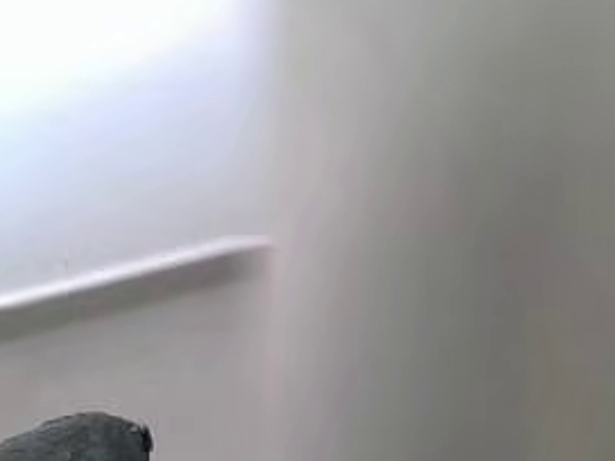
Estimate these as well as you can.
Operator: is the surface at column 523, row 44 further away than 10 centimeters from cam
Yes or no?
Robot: No
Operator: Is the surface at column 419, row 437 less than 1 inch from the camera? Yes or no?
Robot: No
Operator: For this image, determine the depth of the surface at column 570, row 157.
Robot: Around 0.056 meters
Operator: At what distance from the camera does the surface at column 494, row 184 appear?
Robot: Around 0.059 meters
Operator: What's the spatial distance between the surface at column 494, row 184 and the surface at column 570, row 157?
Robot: Around 0.005 meters
